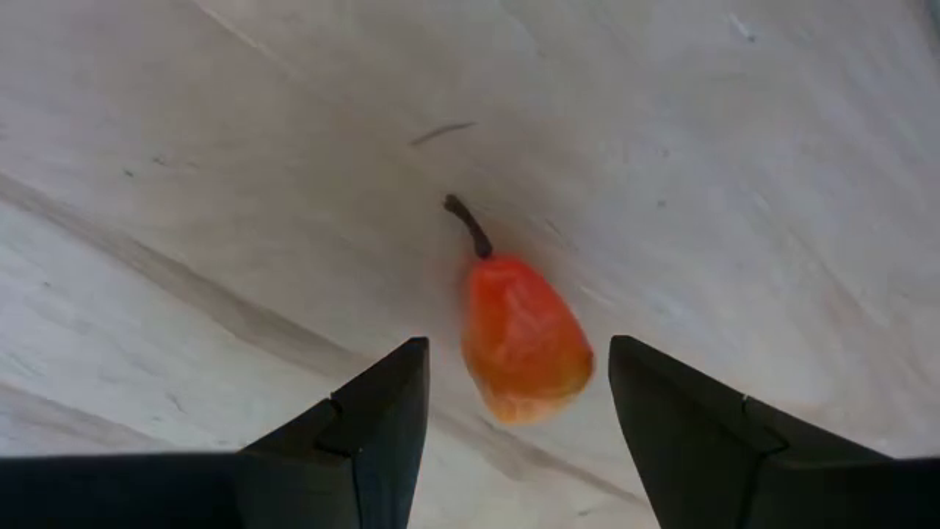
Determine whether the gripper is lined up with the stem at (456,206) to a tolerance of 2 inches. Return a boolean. true
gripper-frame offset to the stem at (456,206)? left: 0.6 inches; up: 1.3 inches; forward: 0.4 inches
